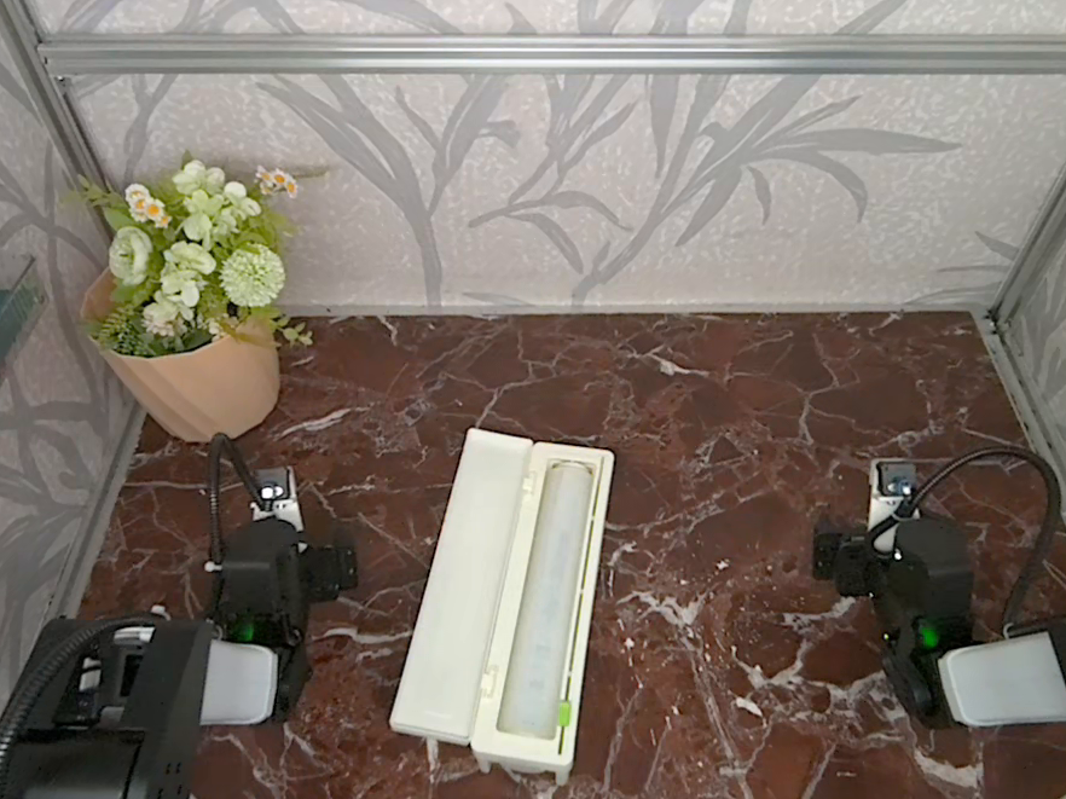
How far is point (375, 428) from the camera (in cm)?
110.6
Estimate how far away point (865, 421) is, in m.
1.118
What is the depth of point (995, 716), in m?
0.647
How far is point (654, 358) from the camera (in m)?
1.186
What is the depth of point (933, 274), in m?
1.237
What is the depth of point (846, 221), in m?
1.171
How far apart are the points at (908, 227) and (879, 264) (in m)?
0.063
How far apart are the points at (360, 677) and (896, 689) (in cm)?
51.0
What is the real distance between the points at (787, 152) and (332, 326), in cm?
63.7
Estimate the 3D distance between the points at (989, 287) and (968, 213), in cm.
14.7
